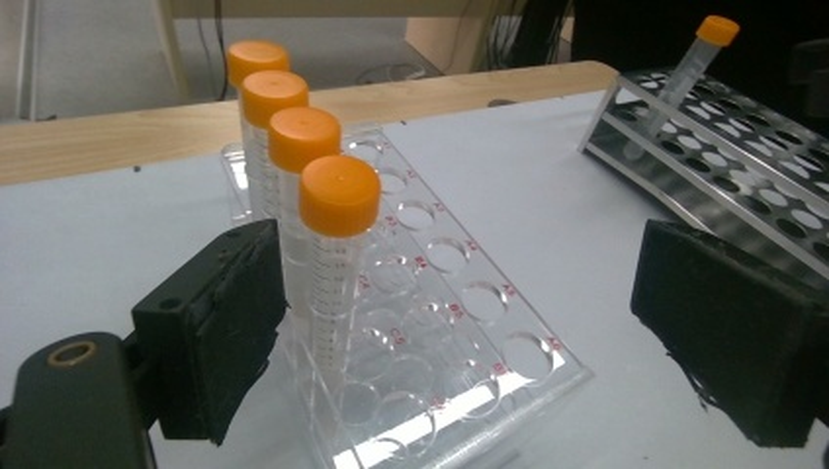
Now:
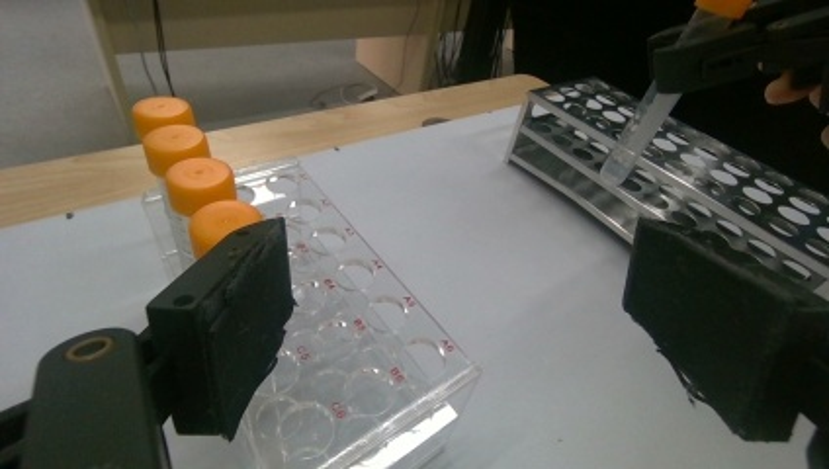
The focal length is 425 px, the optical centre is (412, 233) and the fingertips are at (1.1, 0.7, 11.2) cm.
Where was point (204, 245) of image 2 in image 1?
[316, 204]
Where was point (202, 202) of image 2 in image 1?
[310, 156]
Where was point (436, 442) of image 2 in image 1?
[510, 445]
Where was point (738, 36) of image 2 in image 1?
out of view
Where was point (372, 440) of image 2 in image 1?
[477, 443]
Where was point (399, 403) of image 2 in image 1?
[508, 404]
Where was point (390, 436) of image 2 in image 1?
[495, 441]
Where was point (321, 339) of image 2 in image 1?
[413, 322]
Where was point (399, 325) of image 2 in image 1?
[497, 315]
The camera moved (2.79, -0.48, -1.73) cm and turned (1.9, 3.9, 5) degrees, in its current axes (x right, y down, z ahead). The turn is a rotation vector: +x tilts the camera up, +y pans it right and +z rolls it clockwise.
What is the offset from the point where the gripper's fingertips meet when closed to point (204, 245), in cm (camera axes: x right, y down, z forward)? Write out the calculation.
Match in image 1: (316, 204)
Lens distortion: small
Corrected for the turn = (316, 204) rotated by (-1.9, -3.9, -5) degrees = (284, 228)
Parallax in x = 284 - 204 = 80 px
Pixels from centre = 284 - 412 = -128 px
Depth = (focal length * move right - pixels from centre * move ahead) / parallax = (425 * 2.79 - (-128) * (-1.73)) / 80 = (1185.75 - 221.44) / 80 = 964.31 / 80 = 12.1 cm
Right of the camera = (x - centre x) * depth / focal length = (204 - 412) * 12.1 / 425 = -5.9 cm
Down from the camera = (y - centre y) * depth / focal length = (245 - 233) * 12.1 / 425 = 0.3 cm
From the fingertips = (right, down, depth) - fingertips = (-5.9, 0.3, 12.1) - (1.1, 0.7, 11.2) = (-7.0, -0.4, 0.9) cm
If I closed now, would that point be between the fingertips? no
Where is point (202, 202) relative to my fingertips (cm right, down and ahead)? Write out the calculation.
Match in image 1: (310, 156)
Lens distortion: small
Corrected for the turn = (310, 156) rotated by (-1.9, -3.9, -5) degrees = (274, 180)
Parallax in x = 274 - 202 = 72 px
Pixels from centre = 274 - 412 = -138 px
Depth = (focal length * move right - pixels from centre * move ahead) / parallax = (425 * 2.79 - (-138) * (-1.73)) / 72 = (1185.75 - 238.74) / 72 = 947.01 / 72 = 13.2 cm
Right of the camera = (x - centre x) * depth / focal length = (202 - 412) * 13.2 / 425 = -6.5 cm
Down from the camera = (y - centre y) * depth / focal length = (202 - 233) * 13.2 / 425 = -1.0 cm
From the fingertips = (right, down, depth) - fingertips = (-6.5, -1.0, 13.2) - (1.1, 0.7, 11.2) = (-7.6, -1.7, 2.0) cm
If I closed now, would that point be between the fingertips? no
